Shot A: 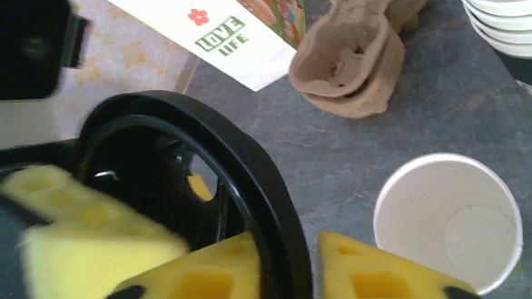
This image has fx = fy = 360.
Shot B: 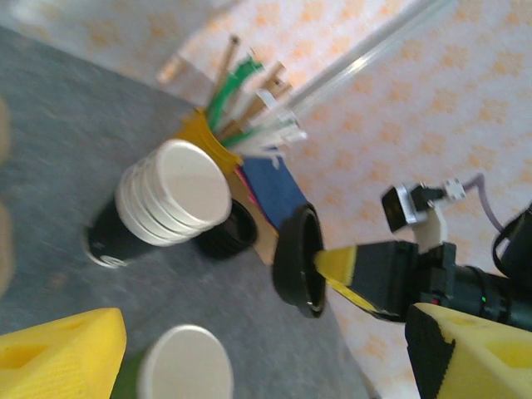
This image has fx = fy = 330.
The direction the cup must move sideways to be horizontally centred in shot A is left.
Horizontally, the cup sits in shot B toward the left.
